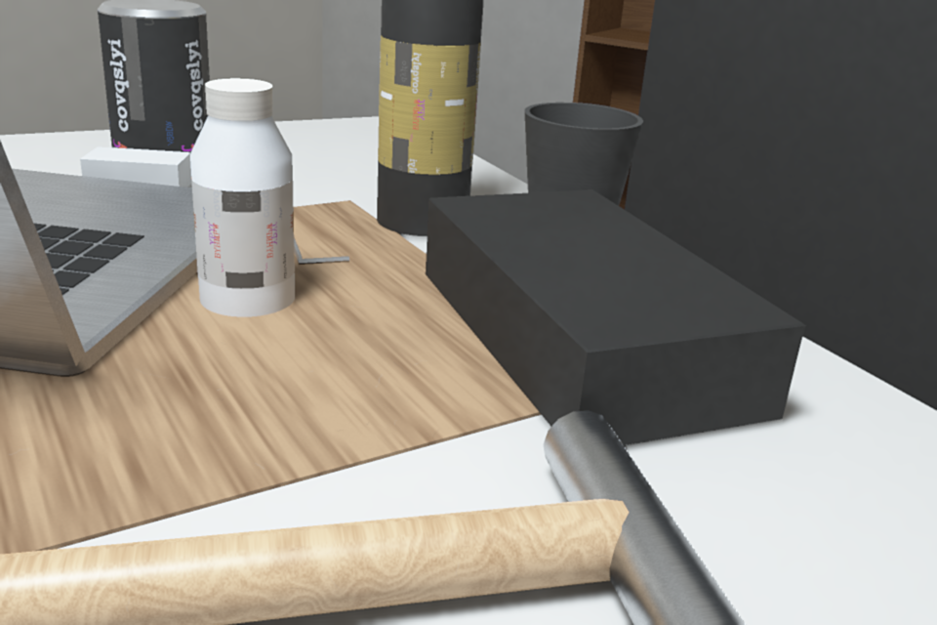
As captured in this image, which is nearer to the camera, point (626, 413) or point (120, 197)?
point (626, 413)

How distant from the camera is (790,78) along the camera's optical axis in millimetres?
815

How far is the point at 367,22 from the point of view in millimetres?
3823

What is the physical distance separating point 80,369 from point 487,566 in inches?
8.20

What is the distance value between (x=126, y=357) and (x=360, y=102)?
146.75 inches

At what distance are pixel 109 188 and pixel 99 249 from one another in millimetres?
109

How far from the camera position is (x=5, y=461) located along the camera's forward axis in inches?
12.53

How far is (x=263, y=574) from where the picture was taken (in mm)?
247

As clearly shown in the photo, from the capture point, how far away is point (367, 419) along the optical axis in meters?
0.359

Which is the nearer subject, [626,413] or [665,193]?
[626,413]

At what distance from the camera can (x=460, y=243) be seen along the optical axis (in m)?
0.441

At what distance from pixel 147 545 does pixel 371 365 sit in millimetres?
164

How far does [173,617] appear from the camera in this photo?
242mm

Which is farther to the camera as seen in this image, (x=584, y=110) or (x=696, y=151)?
(x=696, y=151)

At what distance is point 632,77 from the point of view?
6.111ft

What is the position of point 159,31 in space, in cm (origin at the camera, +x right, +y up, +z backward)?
(-21.4, 19.4, -61.8)

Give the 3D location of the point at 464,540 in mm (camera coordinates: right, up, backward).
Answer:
(-1, -67, -262)

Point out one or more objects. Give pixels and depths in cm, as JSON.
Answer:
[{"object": "block", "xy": [139, 166], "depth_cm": 59.2}, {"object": "bottle", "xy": [243, 203], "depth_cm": 41.3}]
